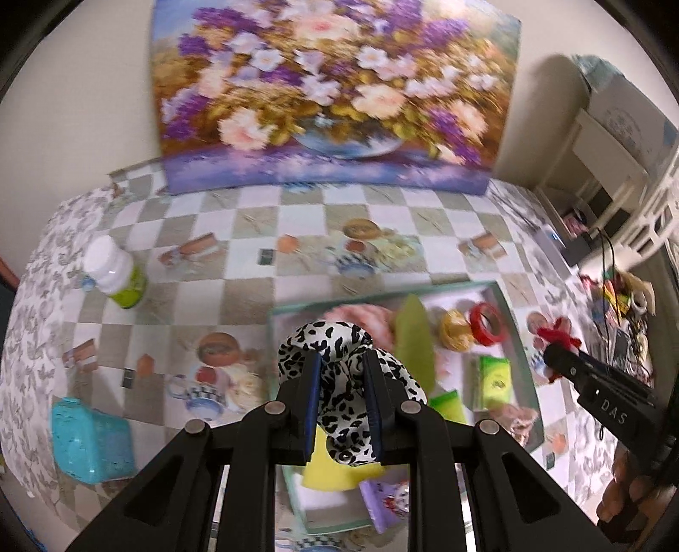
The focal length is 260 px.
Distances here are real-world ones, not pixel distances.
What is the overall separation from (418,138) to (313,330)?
37.5 centimetres

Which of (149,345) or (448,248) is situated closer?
(149,345)

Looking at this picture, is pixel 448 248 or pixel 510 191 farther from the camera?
pixel 510 191

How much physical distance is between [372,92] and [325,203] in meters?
0.19

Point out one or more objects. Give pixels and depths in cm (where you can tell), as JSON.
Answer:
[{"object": "black-and-white spotted scrunchie", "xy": [340, 370], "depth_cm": 11.9}, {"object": "shallow green-rimmed tray", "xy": [516, 336], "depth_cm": 27.3}, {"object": "green packet", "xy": [495, 380], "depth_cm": 24.4}, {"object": "checked tablecloth", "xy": [238, 221], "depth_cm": 34.9}, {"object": "turquoise box", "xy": [89, 442]}, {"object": "flower painting", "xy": [335, 94], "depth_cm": 29.6}]

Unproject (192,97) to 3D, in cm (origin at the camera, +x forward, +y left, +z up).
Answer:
(26.1, 21.7, 28.7)

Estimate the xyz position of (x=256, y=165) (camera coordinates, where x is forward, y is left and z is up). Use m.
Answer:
(0.363, 0.129, 0.198)

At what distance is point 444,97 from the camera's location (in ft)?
0.98

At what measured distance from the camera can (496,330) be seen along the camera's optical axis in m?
0.29

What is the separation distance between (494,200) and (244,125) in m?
0.47

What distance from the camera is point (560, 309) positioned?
1.086 ft

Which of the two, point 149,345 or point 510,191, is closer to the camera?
point 149,345

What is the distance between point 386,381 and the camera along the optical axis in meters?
0.09

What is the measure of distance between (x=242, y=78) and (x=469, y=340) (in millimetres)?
460

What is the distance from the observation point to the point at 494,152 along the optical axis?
366 millimetres

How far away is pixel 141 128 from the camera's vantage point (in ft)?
1.09

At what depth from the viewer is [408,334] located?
215 mm

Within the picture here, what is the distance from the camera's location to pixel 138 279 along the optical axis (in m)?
0.25
